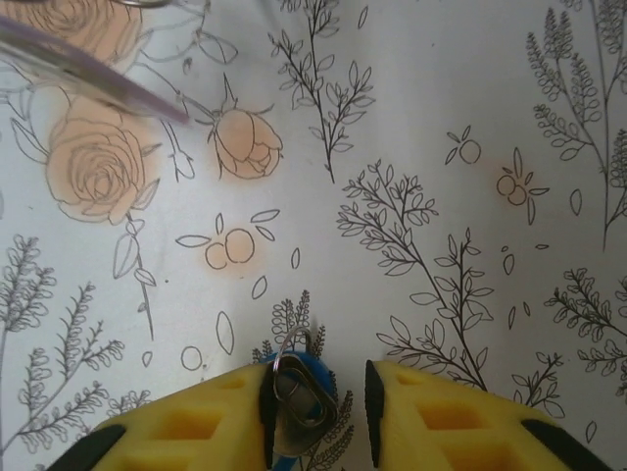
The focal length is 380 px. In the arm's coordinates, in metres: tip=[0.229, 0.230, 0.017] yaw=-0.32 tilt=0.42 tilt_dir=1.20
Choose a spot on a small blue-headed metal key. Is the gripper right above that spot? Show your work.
Small blue-headed metal key: at (299, 392)
Going straight down, the gripper lands at: (320, 372)
Gap right in the image ≈ -0.006 m
Gap up in the image ≈ -0.005 m
Image right, in the arm's axes = (cos(yaw), sin(yaw)) = (cos(-0.32), sin(-0.32)) = (0.949, -0.315)
Image up, in the arm's axes = (-sin(yaw), cos(yaw)) = (0.315, 0.949)
Move = gap right × image right + gap up × image up = -0.006 × (0.949, -0.315) + (-0.005) × (0.315, 0.949) = (-0.007, -0.003) m
New position = tip + move = (0.229, 0.230) + (-0.007, -0.003) = (0.222, 0.227) m
Distance to move = √((-0.007)² + (-0.003)²) = 0.008 m
Lined up (within 0.02 m)? 0.008 < 0.02, so yes
